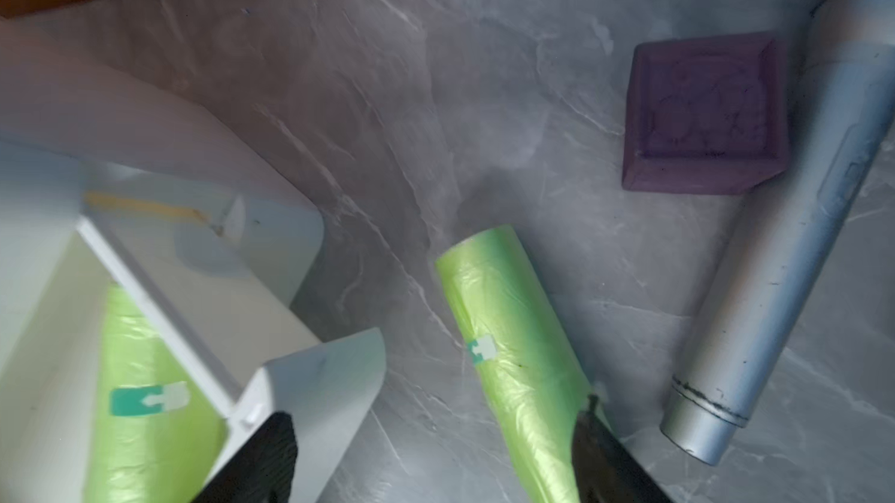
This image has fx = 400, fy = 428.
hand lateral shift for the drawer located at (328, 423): 4.1 cm to the left
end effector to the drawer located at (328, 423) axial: 4.2 cm
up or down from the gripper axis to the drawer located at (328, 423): down
